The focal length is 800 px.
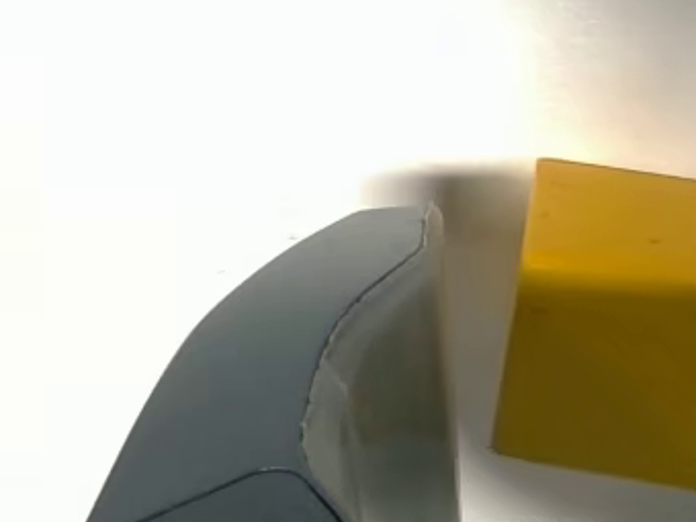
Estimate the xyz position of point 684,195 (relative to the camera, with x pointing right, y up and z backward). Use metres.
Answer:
(0.059, 0.012, -0.136)

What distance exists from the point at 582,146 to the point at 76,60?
9.9 cm

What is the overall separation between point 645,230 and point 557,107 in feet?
0.106

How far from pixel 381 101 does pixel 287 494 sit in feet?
0.309

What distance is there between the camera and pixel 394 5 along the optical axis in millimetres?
142

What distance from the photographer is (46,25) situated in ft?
0.530

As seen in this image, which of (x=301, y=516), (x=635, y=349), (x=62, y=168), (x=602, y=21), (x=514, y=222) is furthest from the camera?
(x=62, y=168)

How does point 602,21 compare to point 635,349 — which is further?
point 602,21

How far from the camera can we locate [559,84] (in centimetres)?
14.1

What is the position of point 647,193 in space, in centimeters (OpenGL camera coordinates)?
(5.3, 1.2, -13.6)

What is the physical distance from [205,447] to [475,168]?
0.090 metres

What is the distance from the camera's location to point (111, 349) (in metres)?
0.199

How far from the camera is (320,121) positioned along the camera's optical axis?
6.17 inches

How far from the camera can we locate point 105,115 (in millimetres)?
168

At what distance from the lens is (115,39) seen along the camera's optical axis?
0.159 meters

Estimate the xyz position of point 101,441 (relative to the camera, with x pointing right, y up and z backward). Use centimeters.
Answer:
(-6.4, -4.8, -21.7)

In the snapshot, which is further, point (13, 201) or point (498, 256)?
point (13, 201)

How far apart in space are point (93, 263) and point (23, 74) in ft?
0.141

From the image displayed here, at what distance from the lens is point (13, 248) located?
0.191m

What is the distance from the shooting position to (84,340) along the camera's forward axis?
0.200 m

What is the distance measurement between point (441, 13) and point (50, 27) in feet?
0.250

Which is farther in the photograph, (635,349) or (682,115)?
(682,115)

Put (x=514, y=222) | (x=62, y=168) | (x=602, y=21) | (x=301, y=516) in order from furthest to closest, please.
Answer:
1. (x=62, y=168)
2. (x=514, y=222)
3. (x=602, y=21)
4. (x=301, y=516)
